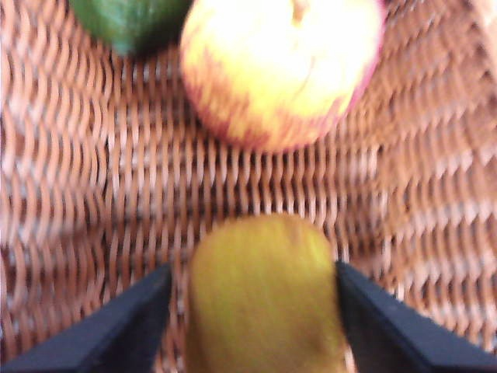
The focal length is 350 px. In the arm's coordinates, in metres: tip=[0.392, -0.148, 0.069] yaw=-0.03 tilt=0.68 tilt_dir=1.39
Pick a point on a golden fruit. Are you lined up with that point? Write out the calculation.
Golden fruit: at (264, 299)
Going straight down, the gripper lands at: (257, 271)
Error right in the picture ≈ 0.000 m
Error up in the picture ≈ -0.010 m
Picture right, in the arm's axes = (cos(yaw), sin(yaw)) = (cos(-0.03), sin(-0.03)) = (1.000, -0.030)
Picture up, in the arm's axes = (-sin(yaw), cos(yaw)) = (0.030, 1.000)
Move = error right × picture right + error up × picture up = 0.000 × (1.000, -0.030) + (-0.010) × (0.030, 1.000) = (0.000, -0.010) m
New position = tip + move = (0.392, -0.148) + (0.000, -0.010) = (0.392, -0.158) m
Distance to move = √(0.000² + (-0.010)²) = 0.010 m
Lined up (within 0.02 m)? 0.010 < 0.02, so yes
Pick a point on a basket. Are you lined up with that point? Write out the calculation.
Basket: at (94, 201)
Going straight down, the gripper lands at: (257, 271)
Error right in the picture ≈ -0.064 m
Error up in the picture ≈ 0.029 m
Picture right, in the arm's axes = (cos(yaw), sin(yaw)) = (cos(-0.03), sin(-0.03)) = (1.000, -0.030)
Picture up, in the arm's axes = (-sin(yaw), cos(yaw)) = (0.030, 1.000)
Move = error right × picture right + error up × picture up = -0.064 × (1.000, -0.030) + 0.029 × (0.030, 1.000) = (-0.063, 0.031) m
New position = tip + move = (0.392, -0.148) + (-0.063, 0.031) = (0.329, -0.117) m
Distance to move = √((-0.063)² + 0.031²) = 0.070 m
Lined up (within 0.02 m)? 0.070 ≥ 0.02, so no
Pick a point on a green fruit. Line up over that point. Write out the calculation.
Green fruit: at (127, 23)
Going straight down, the gripper lands at: (257, 271)
Error right in the picture ≈ -0.050 m
Error up in the picture ≈ 0.092 m
Picture right, in the arm's axes = (cos(yaw), sin(yaw)) = (cos(-0.03), sin(-0.03)) = (1.000, -0.030)
Picture up, in the arm's axes = (-sin(yaw), cos(yaw)) = (0.030, 1.000)
Move = error right × picture right + error up × picture up = -0.050 × (1.000, -0.030) + 0.092 × (0.030, 1.000) = (-0.047, 0.093) m
New position = tip + move = (0.392, -0.148) + (-0.047, 0.093) = (0.345, -0.055) m
Distance to move = √((-0.047)² + 0.093²) = 0.104 m
Lined up already (within 0.02 m)? 0.104 ≥ 0.02, so no
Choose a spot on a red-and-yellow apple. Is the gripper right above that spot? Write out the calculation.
Red-and-yellow apple: at (280, 70)
Going straight down, the gripper lands at: (257, 271)
Error right in the picture ≈ 0.003 m
Error up in the picture ≈ 0.055 m
Picture right, in the arm's axes = (cos(yaw), sin(yaw)) = (cos(-0.03), sin(-0.03)) = (1.000, -0.030)
Picture up, in the arm's axes = (-sin(yaw), cos(yaw)) = (0.030, 1.000)
Move = error right × picture right + error up × picture up = 0.003 × (1.000, -0.030) + 0.055 × (0.030, 1.000) = (0.005, 0.055) m
New position = tip + move = (0.392, -0.148) + (0.005, 0.055) = (0.397, -0.093) m
Distance to move = √(0.005² + 0.055²) = 0.055 m
Lined up (within 0.02 m)? 0.055 ≥ 0.02, so no
